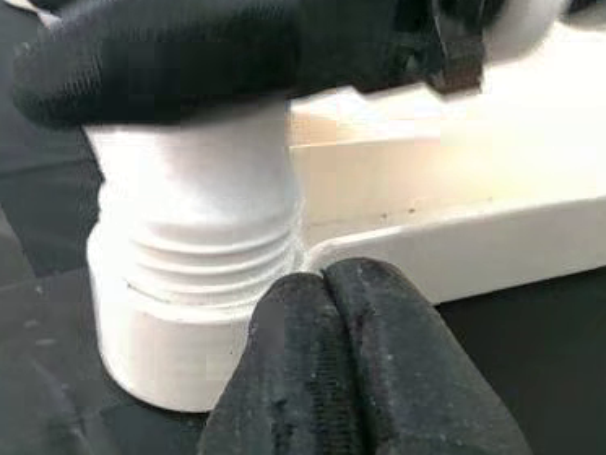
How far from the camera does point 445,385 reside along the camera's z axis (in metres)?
0.066

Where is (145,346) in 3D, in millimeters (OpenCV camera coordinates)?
(-37, 28, 154)

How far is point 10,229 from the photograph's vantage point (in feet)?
0.702

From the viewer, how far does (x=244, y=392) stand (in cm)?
6.9

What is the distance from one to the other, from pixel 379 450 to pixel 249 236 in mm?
84

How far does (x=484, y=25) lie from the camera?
0.131m

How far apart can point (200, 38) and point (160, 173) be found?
38 mm

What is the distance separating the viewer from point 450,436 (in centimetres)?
6.0

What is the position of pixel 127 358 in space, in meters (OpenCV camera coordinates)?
(-0.042, 0.032, 0.159)

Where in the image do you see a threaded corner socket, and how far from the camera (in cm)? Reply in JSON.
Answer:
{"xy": [190, 306], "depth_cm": 14.7}

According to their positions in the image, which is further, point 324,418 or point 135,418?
point 135,418

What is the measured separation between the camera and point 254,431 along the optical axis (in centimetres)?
6.3

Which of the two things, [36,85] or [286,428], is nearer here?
[286,428]

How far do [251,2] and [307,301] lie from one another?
0.047 m

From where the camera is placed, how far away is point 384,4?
111 mm

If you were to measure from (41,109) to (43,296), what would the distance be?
0.339ft

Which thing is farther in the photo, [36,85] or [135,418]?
[135,418]

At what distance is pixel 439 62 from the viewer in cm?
12.5
